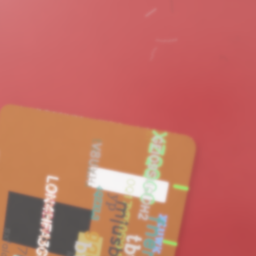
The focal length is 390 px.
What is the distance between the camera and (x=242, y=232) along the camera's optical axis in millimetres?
100

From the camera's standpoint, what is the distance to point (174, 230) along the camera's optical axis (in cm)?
10.2

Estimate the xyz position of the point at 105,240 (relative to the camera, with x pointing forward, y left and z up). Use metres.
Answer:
(0.104, 0.006, -0.030)

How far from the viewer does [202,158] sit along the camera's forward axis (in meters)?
0.101

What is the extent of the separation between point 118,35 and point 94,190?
0.041m

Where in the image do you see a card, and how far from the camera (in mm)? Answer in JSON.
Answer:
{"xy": [75, 227], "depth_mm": 106}

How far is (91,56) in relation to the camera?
10.4 cm

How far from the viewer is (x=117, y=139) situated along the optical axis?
0.337 ft

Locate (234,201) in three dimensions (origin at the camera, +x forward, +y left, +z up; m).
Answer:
(0.100, -0.026, -0.018)

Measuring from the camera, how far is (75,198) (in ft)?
0.345

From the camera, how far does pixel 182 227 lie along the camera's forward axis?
0.335 ft

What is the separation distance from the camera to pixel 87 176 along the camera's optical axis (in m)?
0.104
